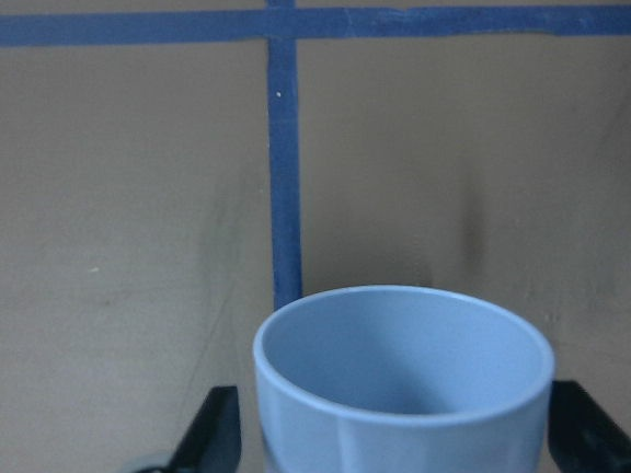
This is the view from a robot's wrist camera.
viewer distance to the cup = 0.169 meters.
